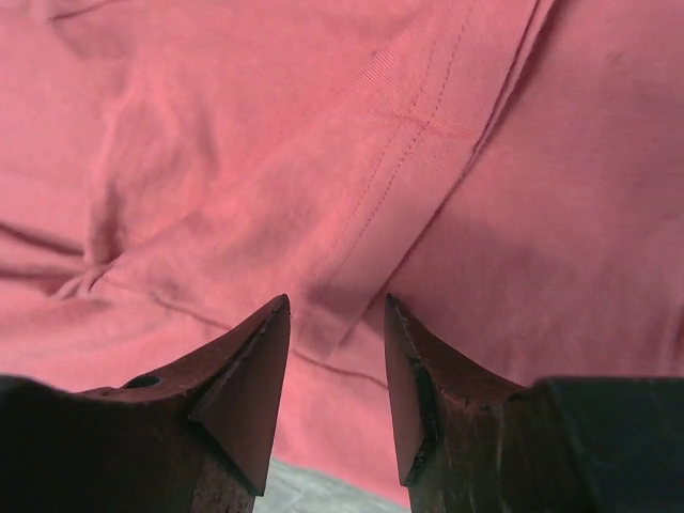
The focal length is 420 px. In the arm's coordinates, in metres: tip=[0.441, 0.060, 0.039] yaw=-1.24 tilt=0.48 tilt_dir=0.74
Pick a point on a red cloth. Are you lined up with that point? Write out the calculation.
Red cloth: pixel (468, 157)
Going straight down, the gripper lands at: (338, 299)
Offset right in the image ~ 0.040 m
Offset up in the image ~ 0.054 m
Image right, in the arm's axes = (cos(yaw), sin(yaw)) = (cos(-1.24), sin(-1.24)) = (0.325, -0.946)
Image up, in the arm's axes = (-sin(yaw), cos(yaw)) = (0.946, 0.325)
Move = offset right * image right + offset up * image up = 0.040 * (0.325, -0.946) + 0.054 * (0.946, 0.325) = (0.064, -0.020) m
New position = tip + move = (0.441, 0.060) + (0.064, -0.020) = (0.505, 0.040) m
Distance to move = sqrt(0.064**2 + (-0.020)**2) = 0.067 m
Lined up (within 0.02 m)? 0.067 >= 0.02, so no
